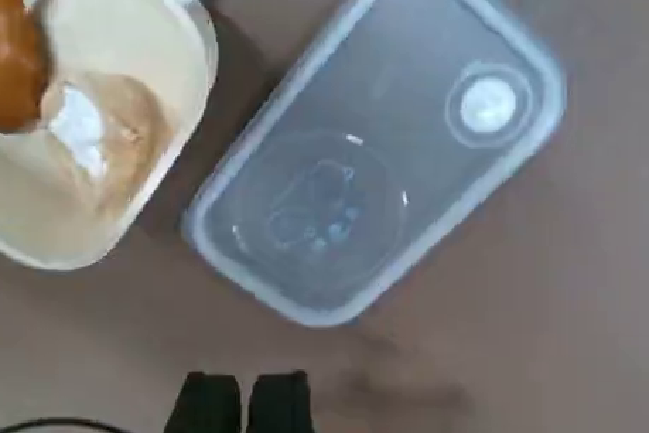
1. Would a 5 centimetres slot accommodate the translucent plate located at <378, 137> widthwise? Yes or no?
No
2. In the real world, how long is the translucent plate located at <378, 137>, in cm? Reply in plain English.
I'd guess 19.5 centimetres.
3. How far away does the translucent plate located at <378, 137> sit from the point where this was shot, in cm? Reply in plain English.
27.2 centimetres from the camera.
